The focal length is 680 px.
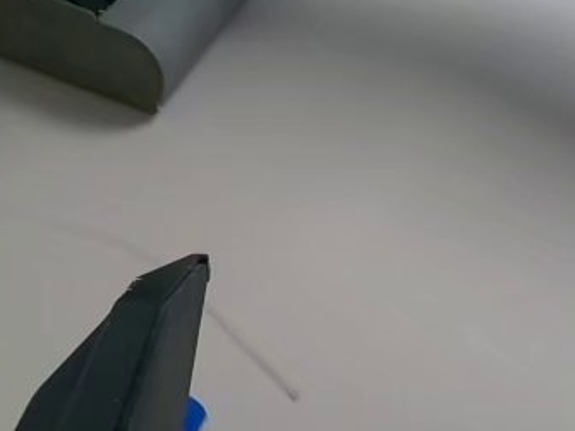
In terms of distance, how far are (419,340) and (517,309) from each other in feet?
0.119

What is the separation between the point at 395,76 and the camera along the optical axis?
26.7cm

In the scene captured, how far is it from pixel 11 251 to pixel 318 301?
83 mm

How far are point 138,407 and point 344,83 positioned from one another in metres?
0.192

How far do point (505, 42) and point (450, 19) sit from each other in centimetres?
2.7

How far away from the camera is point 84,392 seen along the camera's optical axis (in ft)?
0.290

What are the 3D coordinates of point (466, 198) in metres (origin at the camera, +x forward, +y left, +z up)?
(0.229, -0.062, 0.006)

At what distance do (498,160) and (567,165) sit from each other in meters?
0.029

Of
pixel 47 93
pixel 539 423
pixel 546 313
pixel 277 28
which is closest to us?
pixel 539 423

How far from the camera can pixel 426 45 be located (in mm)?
286

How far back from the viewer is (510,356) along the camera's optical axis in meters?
0.188

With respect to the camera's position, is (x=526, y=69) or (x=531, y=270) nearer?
(x=531, y=270)

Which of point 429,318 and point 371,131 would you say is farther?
point 371,131

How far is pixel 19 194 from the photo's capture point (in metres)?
0.197

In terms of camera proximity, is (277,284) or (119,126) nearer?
(277,284)

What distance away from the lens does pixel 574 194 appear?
241 mm

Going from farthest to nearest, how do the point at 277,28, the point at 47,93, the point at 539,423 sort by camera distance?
the point at 277,28
the point at 47,93
the point at 539,423

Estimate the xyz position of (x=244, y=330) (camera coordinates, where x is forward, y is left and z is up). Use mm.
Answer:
(180, 11, -31)

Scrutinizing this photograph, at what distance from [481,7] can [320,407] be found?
0.737 ft

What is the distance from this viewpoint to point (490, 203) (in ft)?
0.751

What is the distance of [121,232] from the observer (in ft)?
0.638

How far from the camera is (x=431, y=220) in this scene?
21.9cm

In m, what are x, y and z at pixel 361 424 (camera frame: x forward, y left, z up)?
(0.167, -0.019, -0.053)
